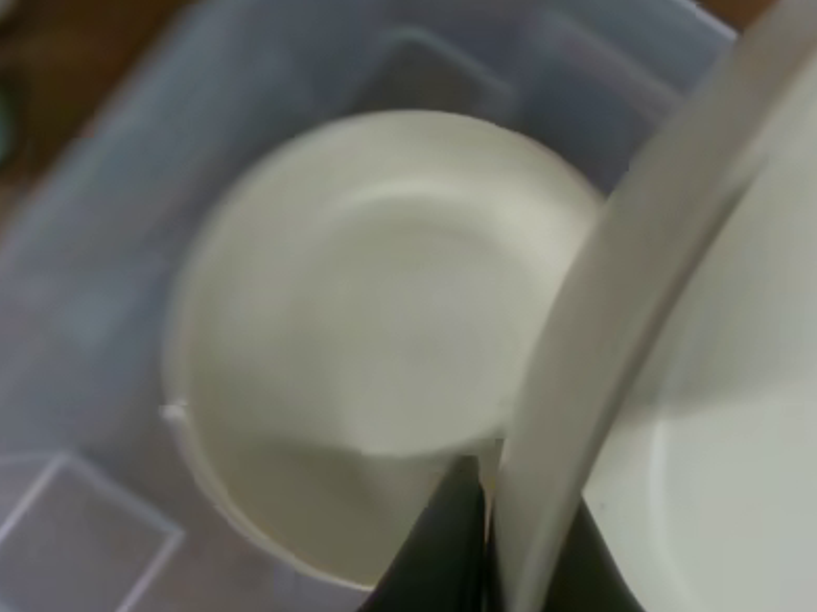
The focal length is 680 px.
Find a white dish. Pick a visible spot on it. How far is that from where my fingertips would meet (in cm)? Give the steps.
Where the fingertips would meet: pixel (487, 493), depth ≈ 9.5 cm
White dish: pixel (391, 243), depth ≈ 33.2 cm
Ahead = object depth - fingertip depth = 33.2 - 9.5 = 23.7 cm
Right of the fingertips ≈ -4.7 cm
Down from the fingertips ≈ -3.5 cm
Distance = √(ahead² + right² + down²) = √(23.7² + (-4.7)² + (-3.5)²) = 24.4 cm
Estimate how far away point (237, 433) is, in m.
0.292
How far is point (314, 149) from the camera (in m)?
0.302
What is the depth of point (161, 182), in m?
0.284
